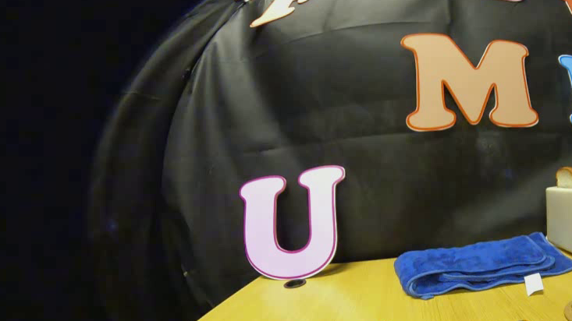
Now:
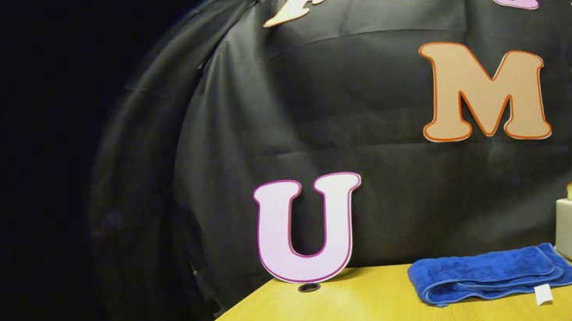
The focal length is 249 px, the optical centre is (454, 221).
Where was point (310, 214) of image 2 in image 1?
[295, 209]
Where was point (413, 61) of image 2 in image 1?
[395, 52]
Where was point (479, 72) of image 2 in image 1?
[462, 61]
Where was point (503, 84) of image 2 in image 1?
[487, 73]
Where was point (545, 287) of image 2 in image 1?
[535, 277]
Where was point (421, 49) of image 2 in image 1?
[403, 40]
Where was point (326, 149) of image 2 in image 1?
[310, 143]
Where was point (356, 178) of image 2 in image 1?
[340, 172]
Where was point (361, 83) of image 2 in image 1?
[344, 77]
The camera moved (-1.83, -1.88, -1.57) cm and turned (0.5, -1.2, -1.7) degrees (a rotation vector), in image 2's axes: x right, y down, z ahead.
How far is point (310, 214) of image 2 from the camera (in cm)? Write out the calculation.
Same point in image 1: (295, 209)
Lens distortion: too large to triangulate
Depth: about 54.9 cm
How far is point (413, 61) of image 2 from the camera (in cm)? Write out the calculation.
Same point in image 1: (395, 52)
Lens distortion: too large to triangulate
Depth: about 49.3 cm
